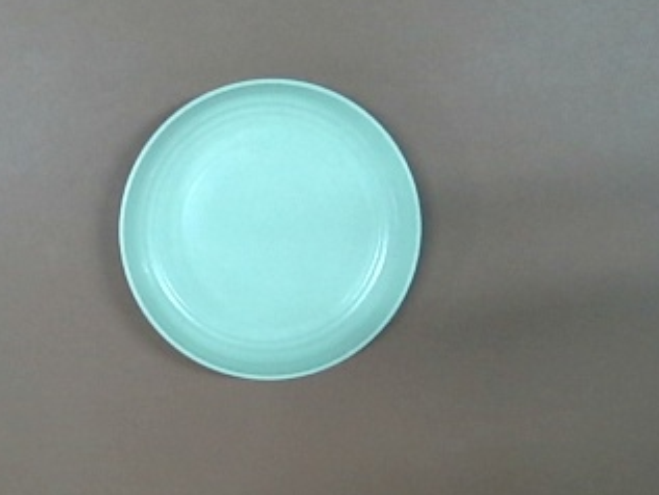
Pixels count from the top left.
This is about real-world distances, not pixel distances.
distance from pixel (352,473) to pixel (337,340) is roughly 4 in
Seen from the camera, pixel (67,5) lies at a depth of 20 in.
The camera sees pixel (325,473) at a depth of 23 in.
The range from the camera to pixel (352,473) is 23 in.
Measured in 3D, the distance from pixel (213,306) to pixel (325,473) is 6 in.
